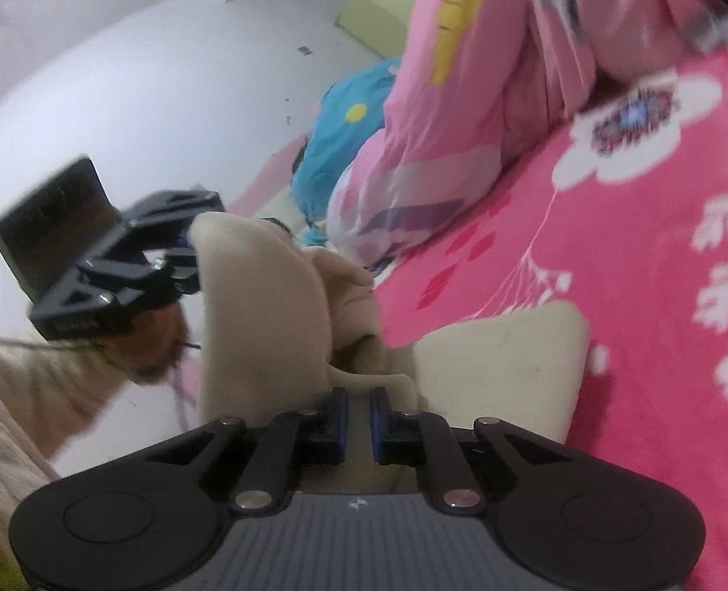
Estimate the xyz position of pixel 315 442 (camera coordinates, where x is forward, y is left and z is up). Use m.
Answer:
(0.089, 0.013, -0.039)

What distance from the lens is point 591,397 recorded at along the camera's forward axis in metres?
0.120

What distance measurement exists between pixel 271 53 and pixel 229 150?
2.658ft

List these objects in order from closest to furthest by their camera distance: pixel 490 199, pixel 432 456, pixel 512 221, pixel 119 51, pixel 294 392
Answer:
pixel 432 456 → pixel 294 392 → pixel 512 221 → pixel 490 199 → pixel 119 51

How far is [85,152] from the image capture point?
47.42 inches

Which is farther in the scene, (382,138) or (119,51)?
(119,51)

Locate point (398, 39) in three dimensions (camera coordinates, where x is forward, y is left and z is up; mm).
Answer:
(1868, -226, 1670)

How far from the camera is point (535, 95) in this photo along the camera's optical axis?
0.410 metres

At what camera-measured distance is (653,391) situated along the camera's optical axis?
96 mm

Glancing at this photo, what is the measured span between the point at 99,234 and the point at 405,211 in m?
0.435

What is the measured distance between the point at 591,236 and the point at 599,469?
8.08 inches

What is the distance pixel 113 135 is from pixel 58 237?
5.530 feet

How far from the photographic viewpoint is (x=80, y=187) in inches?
6.53

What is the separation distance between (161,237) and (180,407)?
4.167ft

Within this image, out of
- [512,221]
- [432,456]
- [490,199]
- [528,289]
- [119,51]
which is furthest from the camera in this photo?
[119,51]

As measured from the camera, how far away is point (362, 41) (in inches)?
79.35

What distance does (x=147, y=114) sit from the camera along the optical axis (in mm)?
1361

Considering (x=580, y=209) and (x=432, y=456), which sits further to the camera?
(x=580, y=209)

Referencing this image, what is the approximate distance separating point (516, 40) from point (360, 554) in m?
0.562

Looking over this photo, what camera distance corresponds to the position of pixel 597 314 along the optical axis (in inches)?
6.12

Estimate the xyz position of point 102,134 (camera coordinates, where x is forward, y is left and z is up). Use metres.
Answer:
(1.250, 1.261, 0.802)

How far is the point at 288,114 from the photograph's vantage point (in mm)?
1653

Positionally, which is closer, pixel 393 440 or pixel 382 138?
pixel 393 440
